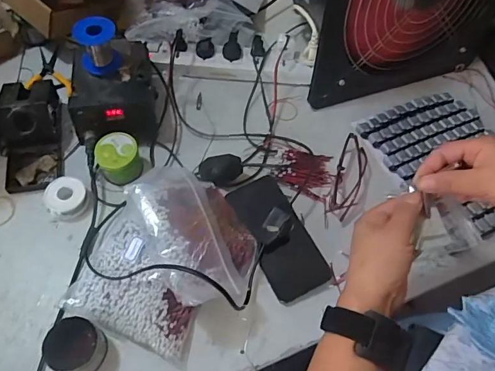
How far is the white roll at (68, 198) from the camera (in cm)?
56.2
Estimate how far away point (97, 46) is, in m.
0.550
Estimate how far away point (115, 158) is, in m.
0.558
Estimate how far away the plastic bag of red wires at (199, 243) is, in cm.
50.8
